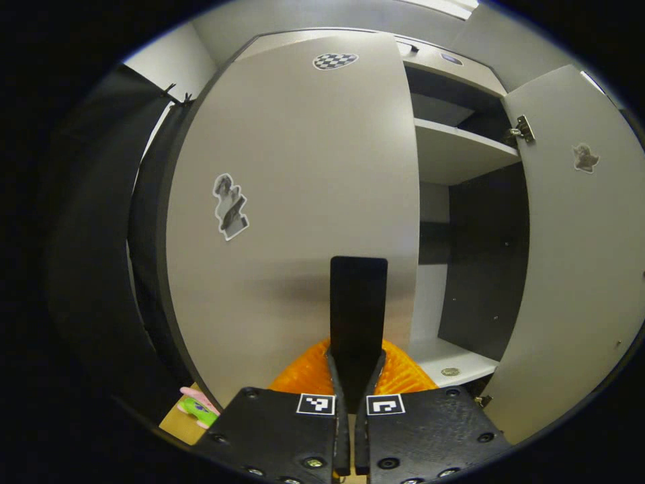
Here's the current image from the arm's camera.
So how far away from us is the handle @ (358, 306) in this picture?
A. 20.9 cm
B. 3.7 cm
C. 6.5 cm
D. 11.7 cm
D
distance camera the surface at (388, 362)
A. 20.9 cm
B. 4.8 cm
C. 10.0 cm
C
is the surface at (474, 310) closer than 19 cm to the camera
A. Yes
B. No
B
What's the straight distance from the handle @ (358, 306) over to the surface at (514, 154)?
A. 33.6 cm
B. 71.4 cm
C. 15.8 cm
A
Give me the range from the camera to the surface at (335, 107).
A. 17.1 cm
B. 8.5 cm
A
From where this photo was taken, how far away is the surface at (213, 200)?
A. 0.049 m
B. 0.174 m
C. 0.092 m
B
